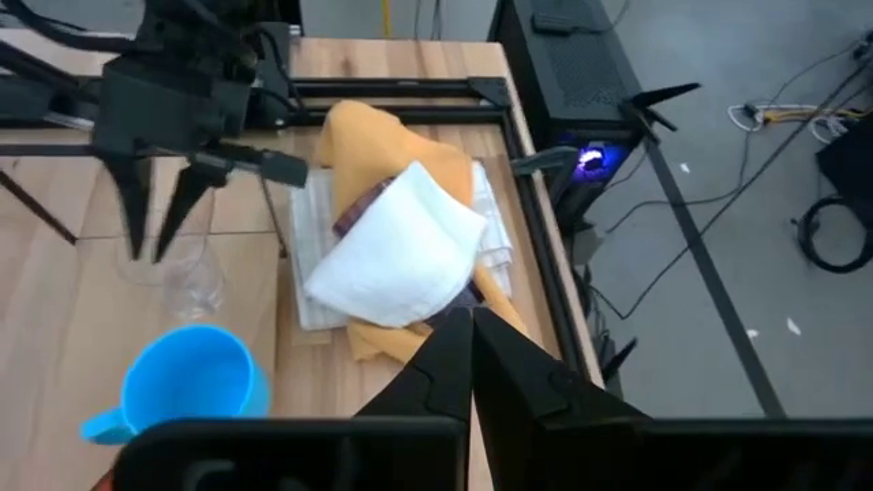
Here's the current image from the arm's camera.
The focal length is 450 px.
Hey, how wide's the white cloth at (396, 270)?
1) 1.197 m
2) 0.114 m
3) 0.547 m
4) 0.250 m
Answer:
2
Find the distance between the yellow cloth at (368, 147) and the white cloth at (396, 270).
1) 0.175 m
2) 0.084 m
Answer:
1
